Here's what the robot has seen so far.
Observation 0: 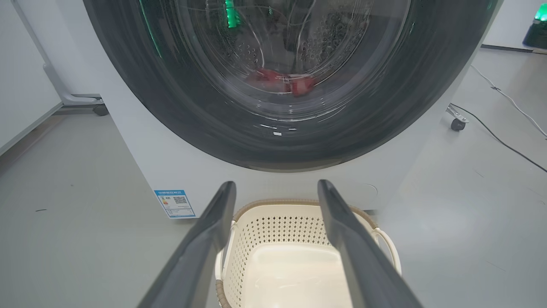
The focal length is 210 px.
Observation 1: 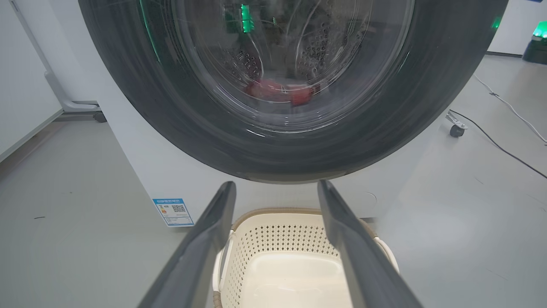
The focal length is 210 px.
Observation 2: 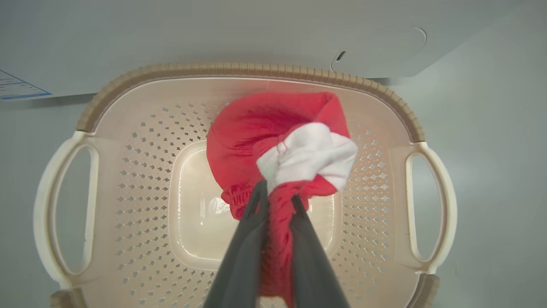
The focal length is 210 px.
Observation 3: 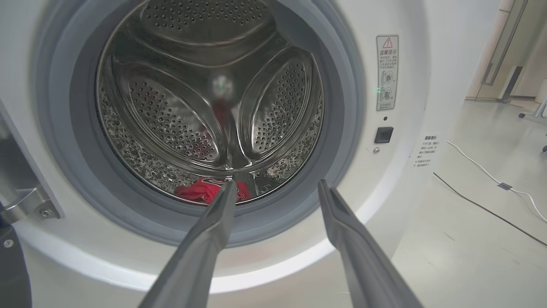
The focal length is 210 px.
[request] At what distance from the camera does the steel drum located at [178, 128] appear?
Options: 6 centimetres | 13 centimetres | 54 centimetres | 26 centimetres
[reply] 54 centimetres
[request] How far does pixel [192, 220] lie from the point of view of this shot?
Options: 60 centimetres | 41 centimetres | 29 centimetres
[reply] 29 centimetres
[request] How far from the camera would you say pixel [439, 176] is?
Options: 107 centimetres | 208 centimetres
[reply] 107 centimetres
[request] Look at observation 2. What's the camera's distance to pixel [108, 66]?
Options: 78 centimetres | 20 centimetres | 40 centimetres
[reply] 20 centimetres
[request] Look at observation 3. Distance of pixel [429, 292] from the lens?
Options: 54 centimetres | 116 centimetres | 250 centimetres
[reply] 54 centimetres
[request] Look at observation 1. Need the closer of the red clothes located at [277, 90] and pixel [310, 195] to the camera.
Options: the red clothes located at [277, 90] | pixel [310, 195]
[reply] the red clothes located at [277, 90]
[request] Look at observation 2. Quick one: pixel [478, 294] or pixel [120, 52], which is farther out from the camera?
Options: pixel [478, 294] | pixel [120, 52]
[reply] pixel [478, 294]
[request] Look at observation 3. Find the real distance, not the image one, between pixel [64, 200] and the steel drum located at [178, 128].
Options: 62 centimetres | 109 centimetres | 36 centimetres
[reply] 36 centimetres
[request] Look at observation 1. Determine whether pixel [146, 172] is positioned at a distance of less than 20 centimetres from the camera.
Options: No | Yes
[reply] No
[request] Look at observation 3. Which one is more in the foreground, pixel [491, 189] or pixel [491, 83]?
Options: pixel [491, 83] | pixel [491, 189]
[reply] pixel [491, 189]
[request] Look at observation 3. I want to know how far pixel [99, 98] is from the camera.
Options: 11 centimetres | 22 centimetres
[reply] 22 centimetres
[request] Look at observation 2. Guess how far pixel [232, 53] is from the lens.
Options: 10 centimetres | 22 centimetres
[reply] 22 centimetres
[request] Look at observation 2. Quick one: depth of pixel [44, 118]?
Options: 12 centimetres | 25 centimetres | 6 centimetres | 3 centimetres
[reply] 25 centimetres
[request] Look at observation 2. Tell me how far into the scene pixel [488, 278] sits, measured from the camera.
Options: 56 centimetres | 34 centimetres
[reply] 34 centimetres
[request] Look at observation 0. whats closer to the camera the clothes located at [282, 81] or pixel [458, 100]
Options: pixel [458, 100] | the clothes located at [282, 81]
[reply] the clothes located at [282, 81]
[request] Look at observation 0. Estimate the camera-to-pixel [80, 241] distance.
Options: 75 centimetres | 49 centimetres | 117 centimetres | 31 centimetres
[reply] 49 centimetres
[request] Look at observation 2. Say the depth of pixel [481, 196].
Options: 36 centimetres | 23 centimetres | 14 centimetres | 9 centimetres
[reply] 36 centimetres
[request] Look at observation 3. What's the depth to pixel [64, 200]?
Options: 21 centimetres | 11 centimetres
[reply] 21 centimetres
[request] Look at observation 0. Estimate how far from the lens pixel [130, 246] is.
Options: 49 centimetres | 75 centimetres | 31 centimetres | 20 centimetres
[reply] 49 centimetres
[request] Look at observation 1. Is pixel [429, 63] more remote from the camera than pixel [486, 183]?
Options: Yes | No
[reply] No
